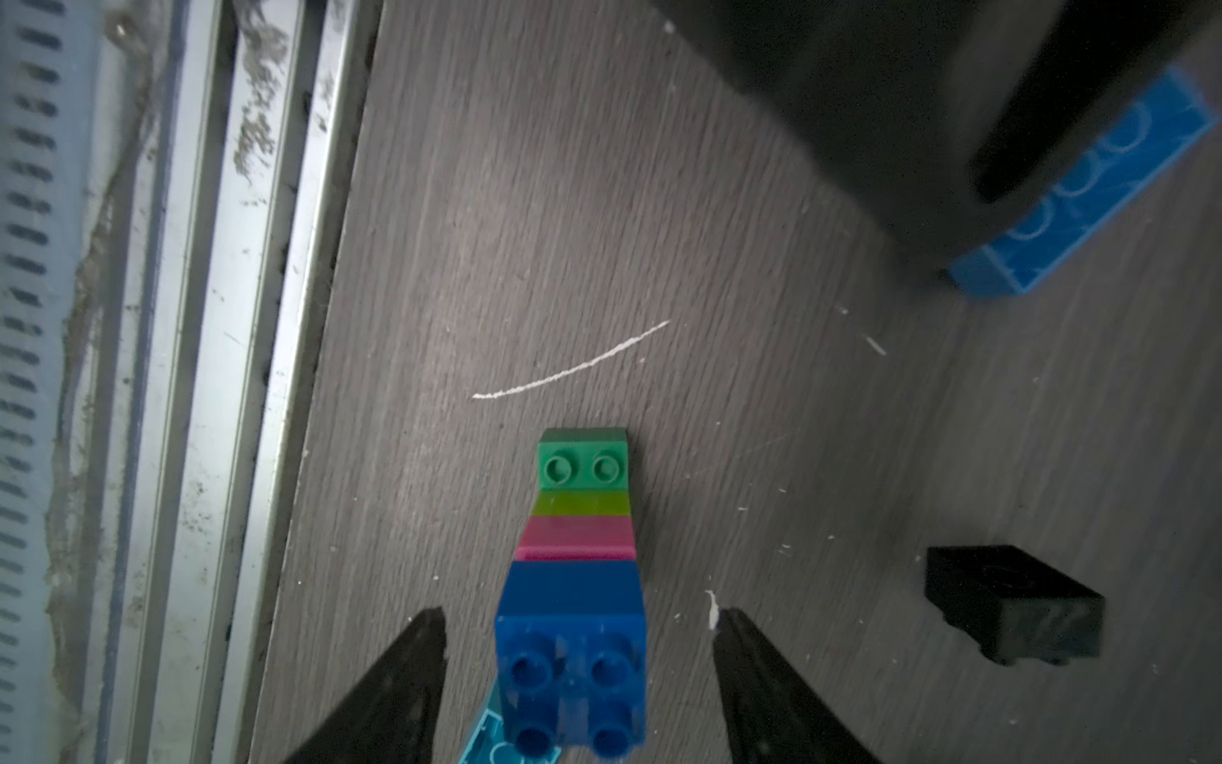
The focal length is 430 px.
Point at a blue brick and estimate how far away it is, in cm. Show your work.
Pixel: (570, 614)
Opposite edges: (498, 659), (645, 659)
Span in pixels = 645 − 498 = 147 px
Real span ≈ 3.1 cm
Distance = focal length × real span ÷ span in pixels = 430 × 3.1 ÷ 147 = 9.1 cm
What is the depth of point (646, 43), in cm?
14.9
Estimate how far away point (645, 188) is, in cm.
15.4
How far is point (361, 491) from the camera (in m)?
0.18
